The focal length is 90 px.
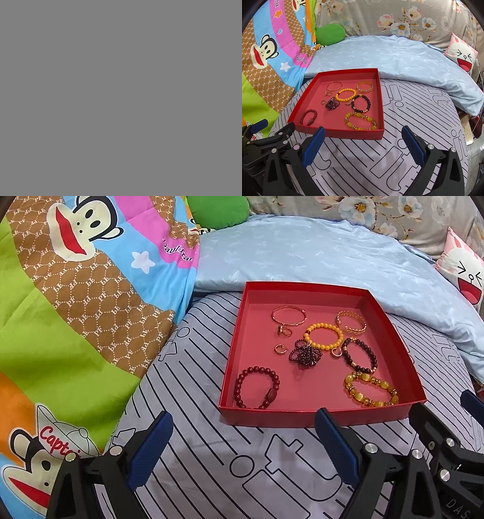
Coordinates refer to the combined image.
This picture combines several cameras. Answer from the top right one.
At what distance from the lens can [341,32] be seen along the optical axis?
2.593ft

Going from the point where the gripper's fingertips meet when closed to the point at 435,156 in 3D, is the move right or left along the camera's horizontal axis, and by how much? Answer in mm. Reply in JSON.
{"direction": "right", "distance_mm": 53}

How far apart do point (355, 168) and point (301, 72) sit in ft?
1.612

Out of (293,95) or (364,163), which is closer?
(364,163)

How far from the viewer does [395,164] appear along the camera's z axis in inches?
6.02

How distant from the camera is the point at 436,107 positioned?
0.779 feet

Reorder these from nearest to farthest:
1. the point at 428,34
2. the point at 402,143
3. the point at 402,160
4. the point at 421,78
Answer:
the point at 402,160 < the point at 402,143 < the point at 421,78 < the point at 428,34

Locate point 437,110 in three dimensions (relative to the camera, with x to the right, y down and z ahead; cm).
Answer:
(23.6, 2.9, 22.8)

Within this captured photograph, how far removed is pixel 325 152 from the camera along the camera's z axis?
18.0 centimetres

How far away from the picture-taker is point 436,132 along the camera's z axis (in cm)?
18.2

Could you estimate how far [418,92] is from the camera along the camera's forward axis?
292 mm

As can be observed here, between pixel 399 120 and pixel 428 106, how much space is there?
11.8 cm

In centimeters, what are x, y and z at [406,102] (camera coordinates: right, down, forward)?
(13.2, 0.2, 26.4)

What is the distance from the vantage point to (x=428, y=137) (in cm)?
17.9

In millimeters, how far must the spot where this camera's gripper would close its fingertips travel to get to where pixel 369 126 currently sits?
95

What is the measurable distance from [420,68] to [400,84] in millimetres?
162

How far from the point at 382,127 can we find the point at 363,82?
21.2 centimetres

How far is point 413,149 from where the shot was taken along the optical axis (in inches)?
2.84

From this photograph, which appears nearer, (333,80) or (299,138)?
(299,138)

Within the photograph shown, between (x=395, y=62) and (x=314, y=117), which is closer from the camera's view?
(x=314, y=117)

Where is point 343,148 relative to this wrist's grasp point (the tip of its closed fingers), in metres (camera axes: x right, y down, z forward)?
(-0.046, 0.069, 0.057)

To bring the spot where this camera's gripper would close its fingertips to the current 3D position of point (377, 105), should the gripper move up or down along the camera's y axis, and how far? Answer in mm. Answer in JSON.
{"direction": "up", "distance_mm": 25}

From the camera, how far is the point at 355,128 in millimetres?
212

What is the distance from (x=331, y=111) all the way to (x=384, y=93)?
0.571 feet

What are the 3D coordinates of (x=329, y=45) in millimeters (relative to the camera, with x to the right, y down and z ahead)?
(-337, -562, 773)

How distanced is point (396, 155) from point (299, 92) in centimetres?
42.7

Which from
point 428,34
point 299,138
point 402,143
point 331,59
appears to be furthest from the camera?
point 428,34
